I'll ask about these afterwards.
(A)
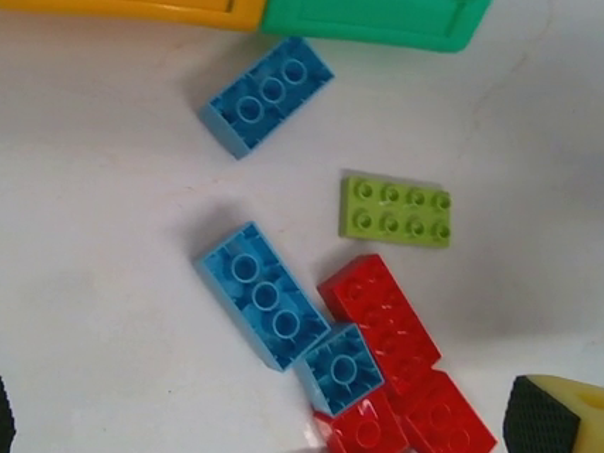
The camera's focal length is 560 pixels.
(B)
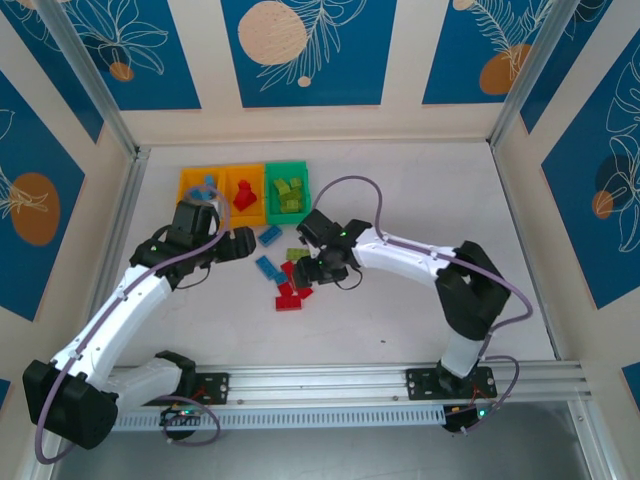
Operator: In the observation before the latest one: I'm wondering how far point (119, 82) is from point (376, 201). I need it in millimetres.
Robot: 145
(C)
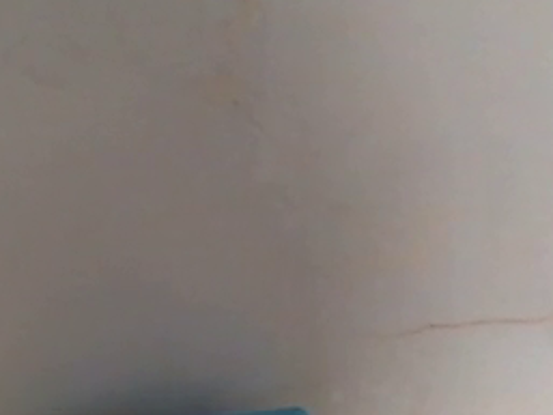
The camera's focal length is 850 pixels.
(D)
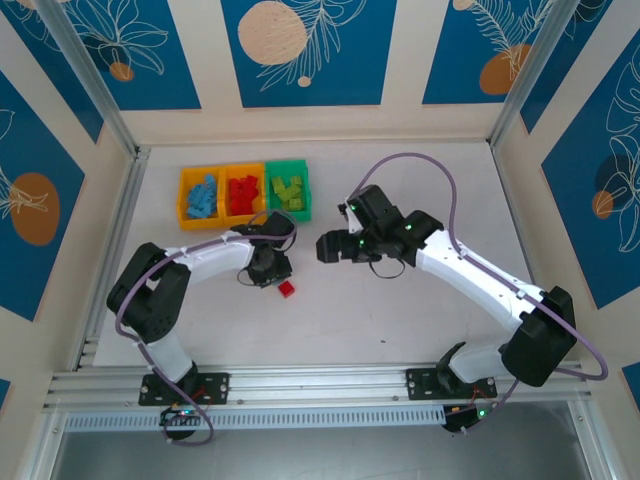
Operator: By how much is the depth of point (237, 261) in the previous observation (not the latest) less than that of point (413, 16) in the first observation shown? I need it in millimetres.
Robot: 191
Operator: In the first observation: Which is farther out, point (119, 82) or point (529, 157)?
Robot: point (529, 157)
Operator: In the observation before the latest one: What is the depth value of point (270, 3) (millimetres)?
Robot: 86
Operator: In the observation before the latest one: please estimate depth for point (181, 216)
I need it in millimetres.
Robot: 89
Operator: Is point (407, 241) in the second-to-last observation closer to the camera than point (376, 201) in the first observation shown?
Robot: Yes
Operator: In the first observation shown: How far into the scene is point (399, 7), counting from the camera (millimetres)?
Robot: 278
